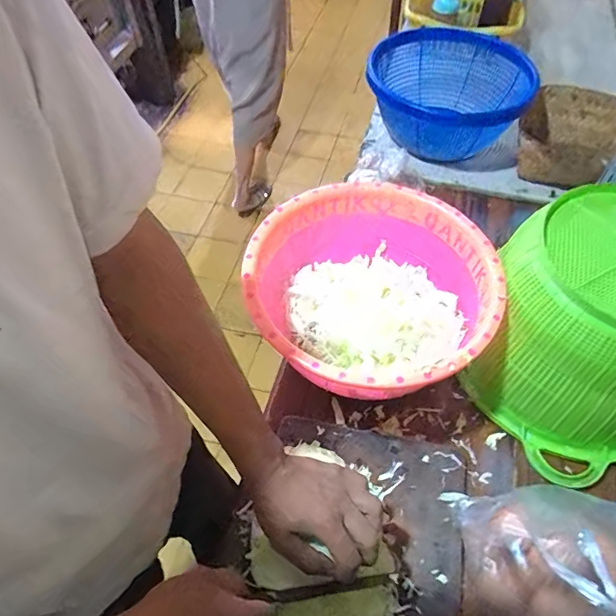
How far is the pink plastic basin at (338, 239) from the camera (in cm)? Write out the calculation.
Endpoints: (242, 290), (505, 290)
True size ≈ 36.0 cm
Size in the image = 505 − 242 = 263 px
Focal length ≈ 450 px
Depth = focal length × true size / size in the image = 450 × 36.0 / 263 = 61.6 cm
